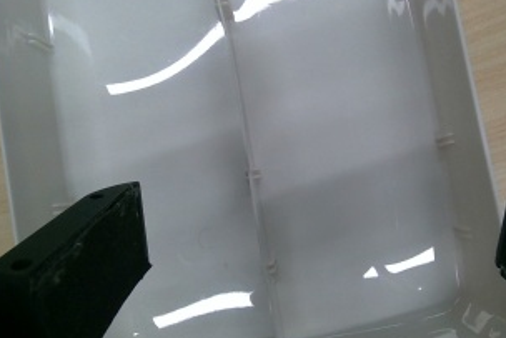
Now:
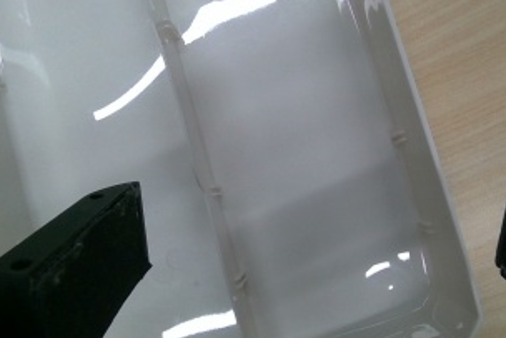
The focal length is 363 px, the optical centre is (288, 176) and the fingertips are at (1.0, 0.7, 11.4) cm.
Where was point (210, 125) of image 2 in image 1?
[255, 107]
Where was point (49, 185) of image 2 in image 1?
[88, 157]
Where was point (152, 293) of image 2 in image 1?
[178, 271]
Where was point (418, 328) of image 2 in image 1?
[448, 332]
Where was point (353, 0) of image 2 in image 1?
out of view
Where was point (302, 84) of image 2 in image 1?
[350, 74]
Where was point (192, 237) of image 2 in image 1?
[226, 218]
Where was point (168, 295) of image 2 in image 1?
[195, 274]
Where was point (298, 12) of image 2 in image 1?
[353, 1]
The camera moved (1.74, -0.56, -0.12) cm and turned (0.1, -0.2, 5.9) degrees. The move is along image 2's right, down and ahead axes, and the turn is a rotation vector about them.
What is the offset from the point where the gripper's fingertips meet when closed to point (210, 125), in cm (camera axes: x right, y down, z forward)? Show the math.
Same point in image 1: (255, 107)
Lens distortion: small
Without the rotation = (255, 107) rotated by (-0.1, 0.2, -5.9) degrees = (249, 111)
Shift in x = 249 - 210 = 39 px
Pixels from centre = 249 - 288 = -39 px
Depth = (focal length × move right - pixels from centre × move ahead) / shift = (363 × 1.74 - (-39) × (-0.12)) / 39 = (631.62 - 4.68) / 39 = 626.94 / 39 = 16.1 cm
Right of the camera = (x - centre x) × depth / focal length = (210 - 288) × 16.1 / 363 = -3.5 cm
Down from the camera = (y - centre y) × depth / focal length = (125 - 176) × 16.1 / 363 = -2.3 cm
From the fingertips = (right, down, depth) - fingertips = (-3.5, -2.3, 16.1) - (1.0, 0.7, 11.4) = (-4.5, -3.0, 4.7) cm
If I closed now, would that point be between the fingertips? no
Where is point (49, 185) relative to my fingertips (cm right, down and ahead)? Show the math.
Same point in image 1: (88, 157)
Lens distortion: small
Without the rotation = (88, 157) rotated by (-0.1, 0.2, -5.9) degrees = (89, 178)
Shift in x = 89 - 49 = 40 px
Pixels from centre = 89 - 288 = -199 px
Depth = (focal length × move right - pixels from centre × move ahead) / shift = (363 × 1.74 - (-199) × (-0.12)) / 40 = (631.62 - 23.88) / 40 = 607.74 / 40 = 15.2 cm
Right of the camera = (x - centre x) × depth / focal length = (49 - 288) × 15.2 / 363 = -10.0 cm
Down from the camera = (y - centre y) × depth / focal length = (185 - 176) × 15.2 / 363 = 0.4 cm
From the fingertips = (right, down, depth) - fingertips = (-10.0, 0.4, 15.2) - (1.0, 0.7, 11.4) = (-11.0, -0.3, 3.8) cm
If I closed now, would that point be between the fingertips? no
